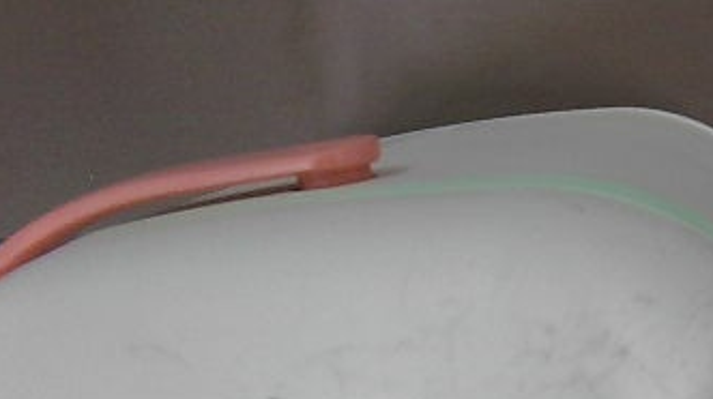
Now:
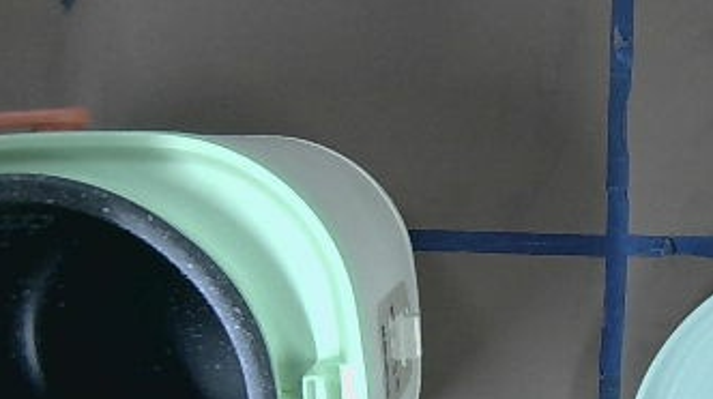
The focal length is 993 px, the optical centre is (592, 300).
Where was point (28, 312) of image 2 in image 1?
hidden
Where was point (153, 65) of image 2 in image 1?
[425, 11]
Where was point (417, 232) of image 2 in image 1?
out of view
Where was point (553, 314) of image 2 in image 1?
out of view
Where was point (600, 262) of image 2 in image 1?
out of view
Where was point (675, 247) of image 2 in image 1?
out of view
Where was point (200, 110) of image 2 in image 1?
[493, 70]
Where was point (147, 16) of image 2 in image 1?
out of view
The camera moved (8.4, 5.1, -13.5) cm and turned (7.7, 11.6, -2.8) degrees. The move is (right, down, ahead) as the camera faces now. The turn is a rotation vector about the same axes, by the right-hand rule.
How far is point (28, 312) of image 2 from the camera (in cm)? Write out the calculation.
In image 1: hidden, so can't triangulate
Depth ≈ 38.2 cm
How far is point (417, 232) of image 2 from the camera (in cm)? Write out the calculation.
In image 1: out of view, so can't triangulate
Depth ≈ 46.0 cm
